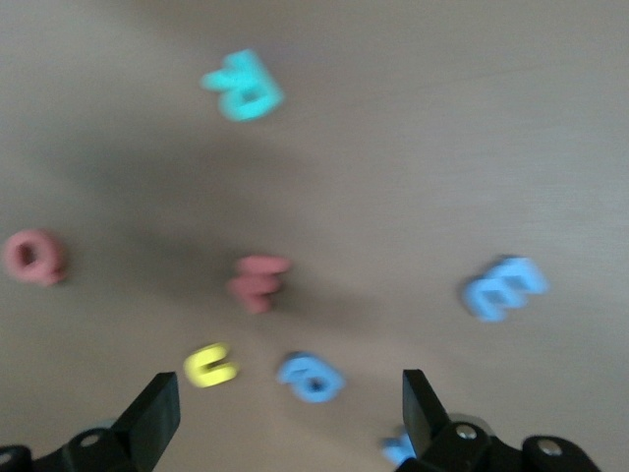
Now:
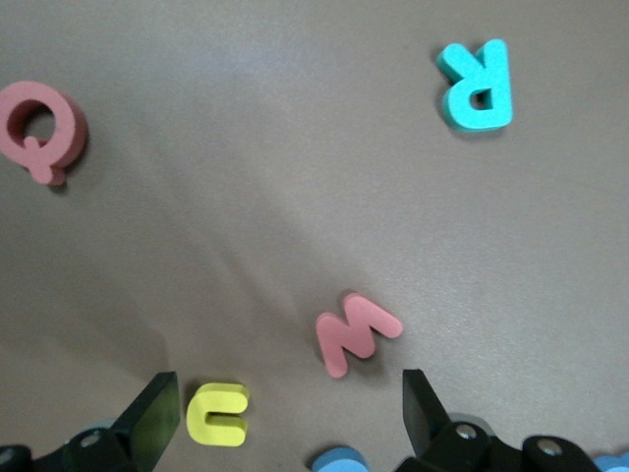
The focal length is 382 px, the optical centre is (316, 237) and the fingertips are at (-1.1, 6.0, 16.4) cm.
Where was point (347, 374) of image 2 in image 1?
[273, 307]
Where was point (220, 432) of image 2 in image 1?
[216, 374]
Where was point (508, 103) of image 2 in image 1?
[272, 90]
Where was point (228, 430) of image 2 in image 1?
[221, 371]
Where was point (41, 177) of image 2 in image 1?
[49, 281]
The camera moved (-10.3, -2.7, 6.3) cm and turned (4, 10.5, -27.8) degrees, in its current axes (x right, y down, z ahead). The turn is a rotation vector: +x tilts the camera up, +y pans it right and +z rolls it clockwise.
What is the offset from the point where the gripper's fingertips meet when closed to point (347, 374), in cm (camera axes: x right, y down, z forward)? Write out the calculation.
Match in image 1: (273, 307)
Lens distortion: small
Without the rotation = (273, 307) rotated by (-4, -10.5, 27.8) degrees = (165, 290)
Disparity in x = 165 - 347 = -182 px
Pixels from centre = 165 - 316 = -151 px
Depth = (focal length * move right - pixels from centre * move ahead) / disparity = (382 * (-10.3) - (-151) * 6.3) / (-182) = (-3934.6 - (-951.3)) / (-182) = -2983.3 / (-182) = 16.4 cm
Right of the camera = (x - centre x) * depth / focal length = (347 - 316) * 16.4 / 382 = 1.3 cm
Down from the camera = (y - centre y) * depth / focal length = (374 - 237) * 16.4 / 382 = 5.9 cm
From the fingertips = (right, down, depth) - fingertips = (1.3, 5.9, 16.4) - (-1.1, 6.0, 16.4) = (2.4, -0.1, 0.0) cm
Would the fingertips close on that exact spot? maybe
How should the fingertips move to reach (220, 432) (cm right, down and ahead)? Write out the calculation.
Match in image 1: (216, 374)
Lens distortion: small
Without the rotation = (216, 374) rotated by (-4, -10.5, 27.8) degrees = (69, 329)
Disparity in x = 69 - 220 = -151 px
Pixels from centre = 69 - 316 = -247 px
Depth = (focal length * move right - pixels from centre * move ahead) / disparity = (382 * (-10.3) - (-247) * 6.3) / (-151) = (-3934.6 - (-1556.1)) / (-151) = -2378.5 / (-151) = 15.8 cm
Right of the camera = (x - centre x) * depth / focal length = (220 - 316) * 15.8 / 382 = -4.0 cm
Down from the camera = (y - centre y) * depth / focal length = (432 - 237) * 15.8 / 382 = 8.1 cm
From the fingertips = (right, down, depth) - fingertips = (-4.0, 8.1, 15.8) - (-1.1, 6.0, 16.4) = (-2.9, 2.1, -0.6) cm
Would the fingertips close on that exact spot? no
